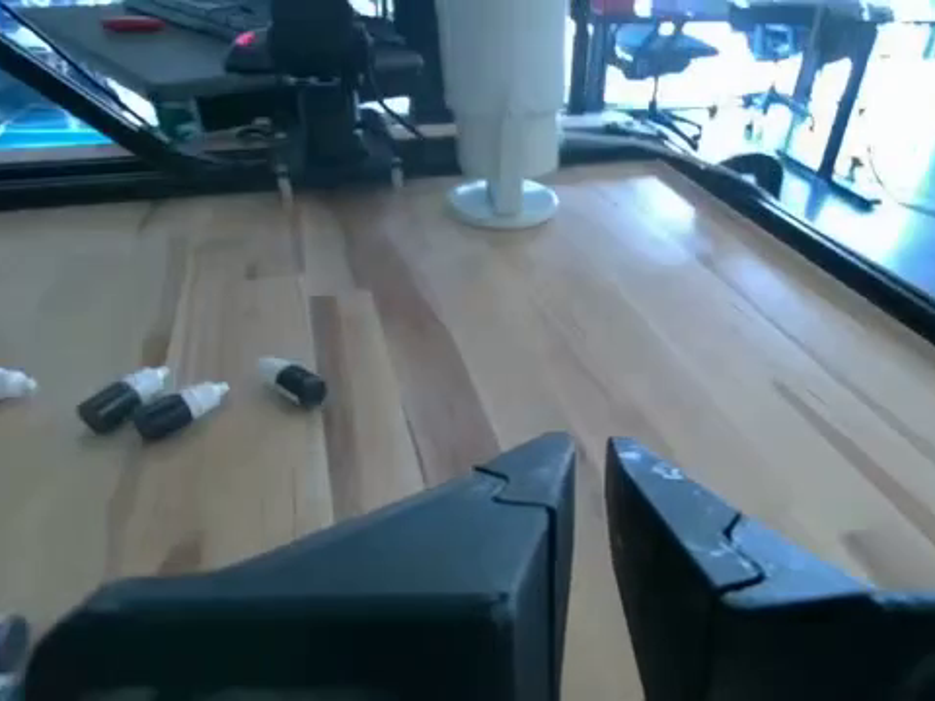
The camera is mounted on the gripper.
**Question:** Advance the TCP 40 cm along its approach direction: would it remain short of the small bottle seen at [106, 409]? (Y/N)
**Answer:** N

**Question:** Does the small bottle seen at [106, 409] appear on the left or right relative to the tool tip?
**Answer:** left

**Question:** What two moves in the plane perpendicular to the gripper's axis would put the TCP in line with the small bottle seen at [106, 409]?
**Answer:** 23.8 cm to the left, then 8.8 cm down

